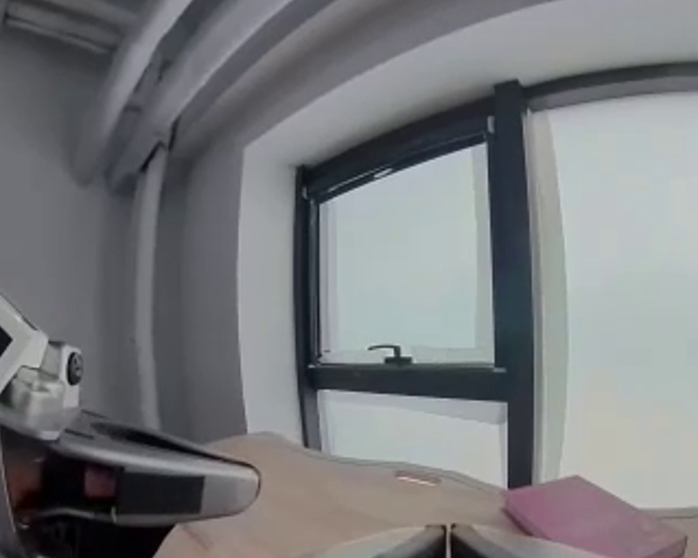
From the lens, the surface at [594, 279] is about 2.4 feet away.
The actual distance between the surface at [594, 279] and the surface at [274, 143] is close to 4.0 feet.
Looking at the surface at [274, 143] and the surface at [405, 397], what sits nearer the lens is the surface at [405, 397].
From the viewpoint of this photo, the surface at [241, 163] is 4.5 feet away.
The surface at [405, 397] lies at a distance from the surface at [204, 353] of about 3.0 feet.
